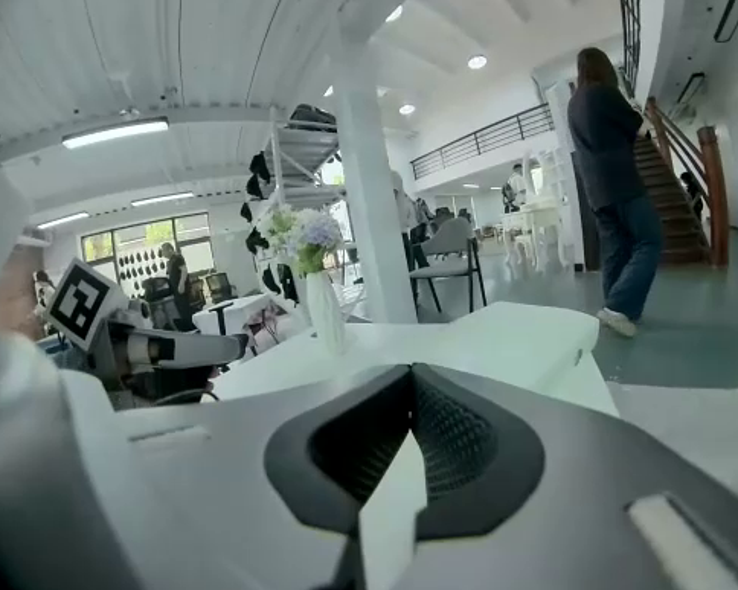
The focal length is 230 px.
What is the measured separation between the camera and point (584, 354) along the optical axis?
0.294 metres

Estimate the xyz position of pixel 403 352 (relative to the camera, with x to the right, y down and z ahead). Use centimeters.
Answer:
(7.5, 13.2, 52.0)

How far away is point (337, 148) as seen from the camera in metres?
1.736

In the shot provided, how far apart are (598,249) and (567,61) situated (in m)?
6.584

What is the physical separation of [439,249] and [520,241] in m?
1.762

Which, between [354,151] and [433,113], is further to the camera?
[433,113]

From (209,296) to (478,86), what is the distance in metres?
8.925

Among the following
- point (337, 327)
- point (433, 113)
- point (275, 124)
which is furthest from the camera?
point (433, 113)

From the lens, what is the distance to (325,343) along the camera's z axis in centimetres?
57.9

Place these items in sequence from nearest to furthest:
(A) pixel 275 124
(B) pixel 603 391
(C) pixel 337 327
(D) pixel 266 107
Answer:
(B) pixel 603 391 → (C) pixel 337 327 → (A) pixel 275 124 → (D) pixel 266 107

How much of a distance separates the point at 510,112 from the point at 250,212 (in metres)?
6.749

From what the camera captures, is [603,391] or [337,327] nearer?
[603,391]

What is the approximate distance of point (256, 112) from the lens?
7.105 feet

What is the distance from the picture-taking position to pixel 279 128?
1.256 m

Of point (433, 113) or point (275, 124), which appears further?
point (433, 113)

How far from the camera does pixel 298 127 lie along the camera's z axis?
1.364 m

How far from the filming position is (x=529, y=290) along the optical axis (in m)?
1.866

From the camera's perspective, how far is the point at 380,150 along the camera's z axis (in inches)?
53.35

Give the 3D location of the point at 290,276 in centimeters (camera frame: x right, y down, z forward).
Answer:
(-49.2, -10.5, 144.3)

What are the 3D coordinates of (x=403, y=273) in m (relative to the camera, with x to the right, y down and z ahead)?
(0.229, -0.142, 1.544)

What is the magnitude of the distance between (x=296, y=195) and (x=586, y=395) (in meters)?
1.812

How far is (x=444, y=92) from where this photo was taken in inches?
215.19

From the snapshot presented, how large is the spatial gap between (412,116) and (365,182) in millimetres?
7851
